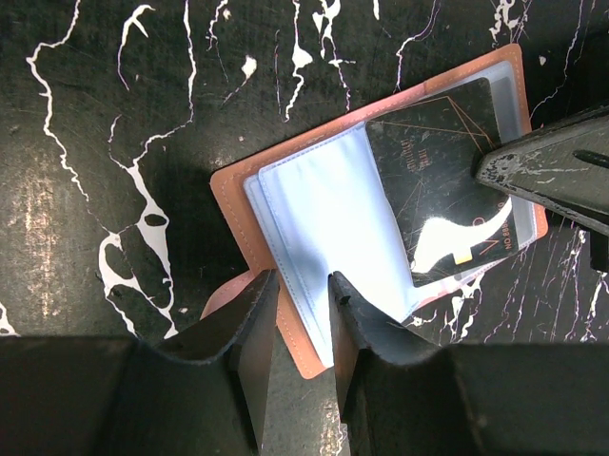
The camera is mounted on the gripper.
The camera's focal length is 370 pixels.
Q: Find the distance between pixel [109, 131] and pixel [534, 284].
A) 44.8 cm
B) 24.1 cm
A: B
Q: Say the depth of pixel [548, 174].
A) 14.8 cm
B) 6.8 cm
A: A
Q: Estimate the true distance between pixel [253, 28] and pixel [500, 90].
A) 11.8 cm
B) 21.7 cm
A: A
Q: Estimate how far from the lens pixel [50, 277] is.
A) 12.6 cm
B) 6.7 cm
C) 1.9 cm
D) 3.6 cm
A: A
